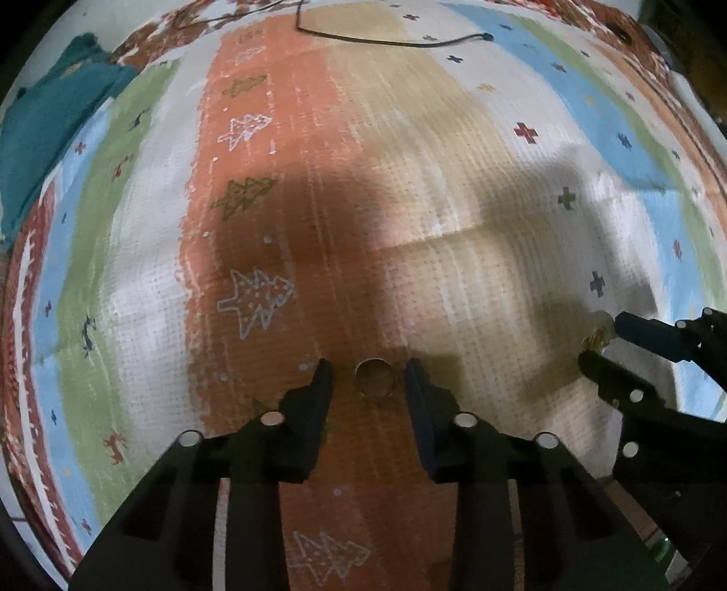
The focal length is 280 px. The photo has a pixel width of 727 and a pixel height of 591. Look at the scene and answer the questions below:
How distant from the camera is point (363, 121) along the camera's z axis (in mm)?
154

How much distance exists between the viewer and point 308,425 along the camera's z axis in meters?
0.08

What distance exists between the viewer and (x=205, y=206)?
0.14 meters

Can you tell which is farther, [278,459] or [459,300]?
[459,300]

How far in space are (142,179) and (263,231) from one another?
0.454 feet

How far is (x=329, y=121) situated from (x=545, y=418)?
0.704 ft

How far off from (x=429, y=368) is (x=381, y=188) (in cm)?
9.4

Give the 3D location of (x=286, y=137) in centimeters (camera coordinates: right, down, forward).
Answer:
(-5.3, -10.4, 15.3)

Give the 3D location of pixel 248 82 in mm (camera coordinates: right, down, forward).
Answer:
(-105, -189, 172)

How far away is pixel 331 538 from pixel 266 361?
9.3cm

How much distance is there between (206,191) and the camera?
14.4 centimetres

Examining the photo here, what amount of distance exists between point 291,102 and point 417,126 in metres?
0.10

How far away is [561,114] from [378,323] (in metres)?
0.23

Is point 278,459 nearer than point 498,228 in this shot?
Yes

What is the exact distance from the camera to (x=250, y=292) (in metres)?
0.13

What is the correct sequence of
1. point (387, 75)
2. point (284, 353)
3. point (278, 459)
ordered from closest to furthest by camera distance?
point (278, 459) < point (284, 353) < point (387, 75)

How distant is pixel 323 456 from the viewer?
10.9 cm

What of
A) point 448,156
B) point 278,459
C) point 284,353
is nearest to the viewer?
point 278,459

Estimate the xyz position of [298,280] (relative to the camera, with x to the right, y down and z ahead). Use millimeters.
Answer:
(-33, -9, 130)

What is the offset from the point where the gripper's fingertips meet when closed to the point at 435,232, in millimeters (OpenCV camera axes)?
(34, -69, 4)

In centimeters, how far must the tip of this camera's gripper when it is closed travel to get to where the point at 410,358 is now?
2.7

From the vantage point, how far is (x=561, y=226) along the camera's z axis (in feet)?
0.43

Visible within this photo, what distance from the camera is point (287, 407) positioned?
3.23 inches

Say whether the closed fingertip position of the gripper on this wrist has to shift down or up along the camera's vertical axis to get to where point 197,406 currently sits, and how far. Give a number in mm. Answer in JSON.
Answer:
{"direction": "down", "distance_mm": 18}

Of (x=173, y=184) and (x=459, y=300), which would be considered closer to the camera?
(x=459, y=300)

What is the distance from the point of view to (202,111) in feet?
0.55

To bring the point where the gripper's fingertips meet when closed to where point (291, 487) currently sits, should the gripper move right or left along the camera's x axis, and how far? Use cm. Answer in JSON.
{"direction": "left", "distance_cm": 3.5}
